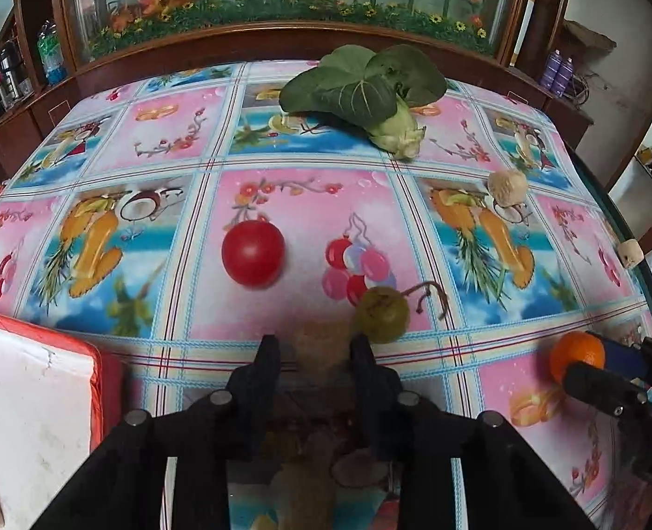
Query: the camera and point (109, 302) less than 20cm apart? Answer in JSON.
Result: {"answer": true}
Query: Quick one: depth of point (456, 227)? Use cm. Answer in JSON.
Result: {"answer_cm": 17.8}
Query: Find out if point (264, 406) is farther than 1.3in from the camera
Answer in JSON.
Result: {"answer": true}
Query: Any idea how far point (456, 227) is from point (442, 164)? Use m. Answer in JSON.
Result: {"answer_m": 0.076}
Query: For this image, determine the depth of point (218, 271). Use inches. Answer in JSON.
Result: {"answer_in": 5.7}
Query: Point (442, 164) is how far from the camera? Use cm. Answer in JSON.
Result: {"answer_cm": 22.1}
